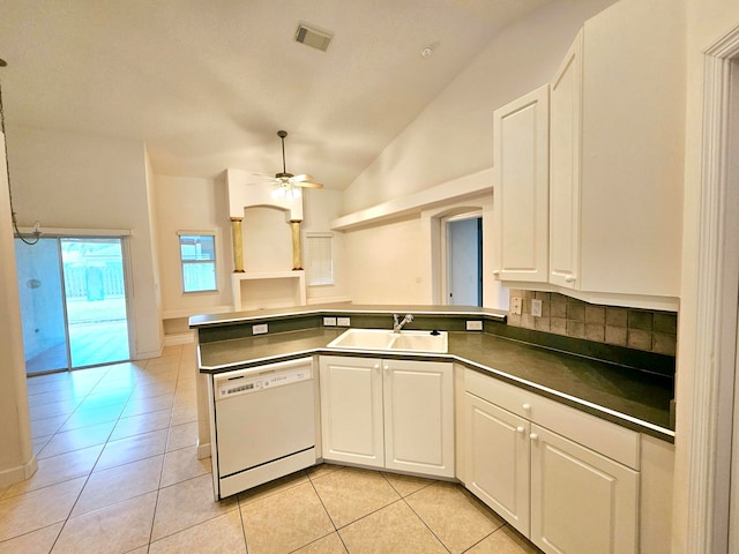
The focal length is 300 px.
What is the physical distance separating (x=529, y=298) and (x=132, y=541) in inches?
107

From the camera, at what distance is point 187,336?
578 cm

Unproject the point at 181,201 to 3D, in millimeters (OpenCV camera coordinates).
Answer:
(-3549, -1430, 5738)

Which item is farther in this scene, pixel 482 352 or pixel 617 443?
pixel 482 352

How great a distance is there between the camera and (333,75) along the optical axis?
148 inches

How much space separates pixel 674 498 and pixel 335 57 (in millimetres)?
4333

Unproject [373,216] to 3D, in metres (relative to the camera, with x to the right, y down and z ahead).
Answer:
(0.08, -1.14, 5.72)

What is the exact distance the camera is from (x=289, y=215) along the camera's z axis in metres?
6.47

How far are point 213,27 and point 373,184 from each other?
358 centimetres

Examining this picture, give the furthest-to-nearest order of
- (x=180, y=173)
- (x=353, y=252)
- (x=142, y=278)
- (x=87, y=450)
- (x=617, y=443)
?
(x=353, y=252) → (x=180, y=173) → (x=142, y=278) → (x=87, y=450) → (x=617, y=443)

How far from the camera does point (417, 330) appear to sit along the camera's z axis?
2.46 metres

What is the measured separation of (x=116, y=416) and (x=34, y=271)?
305cm

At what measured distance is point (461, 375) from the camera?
181cm

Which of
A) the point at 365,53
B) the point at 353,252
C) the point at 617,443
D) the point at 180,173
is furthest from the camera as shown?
the point at 353,252

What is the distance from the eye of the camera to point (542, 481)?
1405mm

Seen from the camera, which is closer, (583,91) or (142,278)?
(583,91)

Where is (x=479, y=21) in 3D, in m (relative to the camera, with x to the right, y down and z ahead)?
(1.21, -2.80, 3.32)

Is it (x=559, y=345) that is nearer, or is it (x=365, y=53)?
(x=559, y=345)

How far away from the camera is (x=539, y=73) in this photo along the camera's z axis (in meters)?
3.17

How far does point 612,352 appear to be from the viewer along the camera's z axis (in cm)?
161

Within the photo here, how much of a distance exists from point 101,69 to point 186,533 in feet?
14.5

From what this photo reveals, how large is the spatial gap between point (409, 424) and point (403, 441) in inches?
5.1

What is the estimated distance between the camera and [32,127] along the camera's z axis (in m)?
4.05
